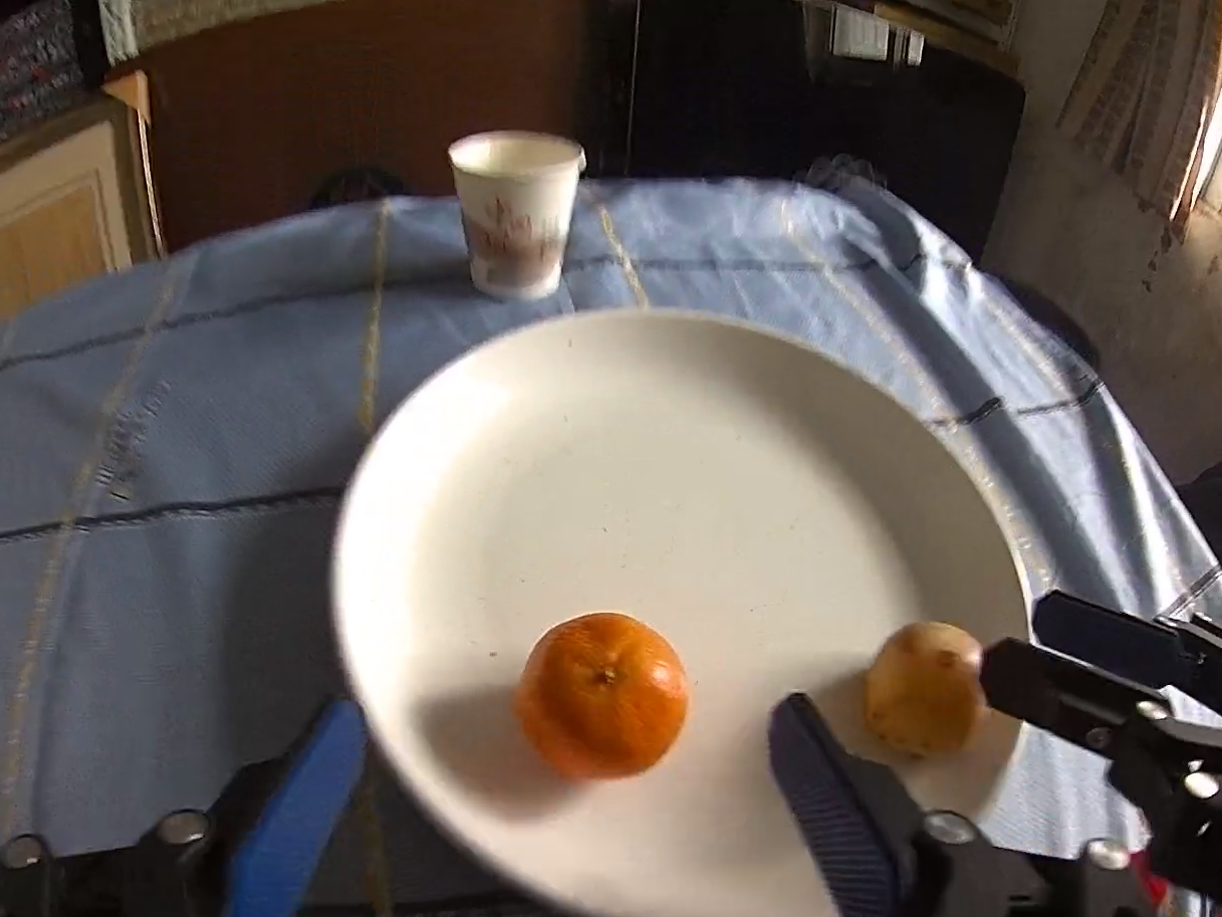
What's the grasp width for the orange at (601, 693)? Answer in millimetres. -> Best guess: 48 millimetres.
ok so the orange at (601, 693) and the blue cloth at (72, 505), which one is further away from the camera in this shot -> The blue cloth is the more distant one.
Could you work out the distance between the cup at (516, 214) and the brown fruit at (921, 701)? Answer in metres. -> Estimated: 0.287 metres.
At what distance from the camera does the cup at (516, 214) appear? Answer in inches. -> 11.4 inches, roughly.
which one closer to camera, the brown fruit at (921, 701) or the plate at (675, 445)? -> Should be the brown fruit.
